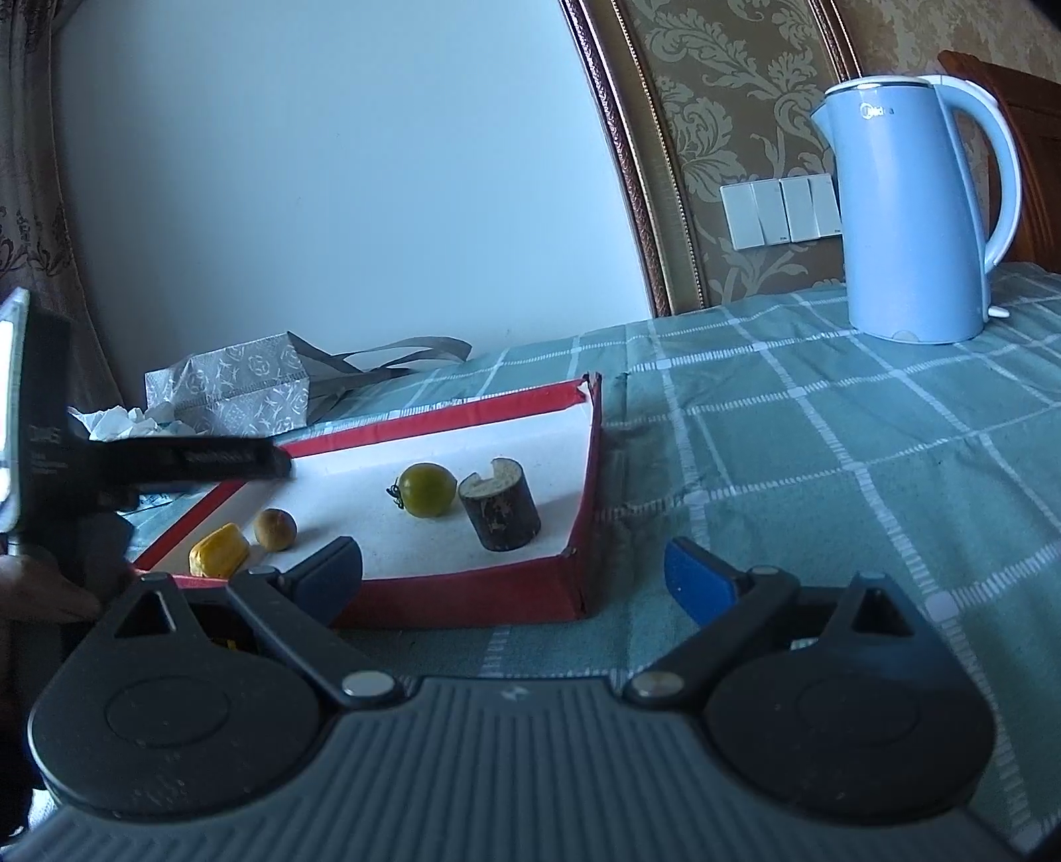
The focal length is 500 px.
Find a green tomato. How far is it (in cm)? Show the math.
Pixel: (425, 489)
Opposite edges: (403, 471), (447, 509)
Apparent size = √((447 − 403)² + (509 − 471)²) = 58 px
Physical size ≈ 3.5 cm
Distance = focal length × physical size / apparent size = 500 × 3.5 / 58 = 30.2 cm
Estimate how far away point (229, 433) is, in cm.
56.4
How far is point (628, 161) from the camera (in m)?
0.564
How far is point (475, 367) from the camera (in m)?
0.600
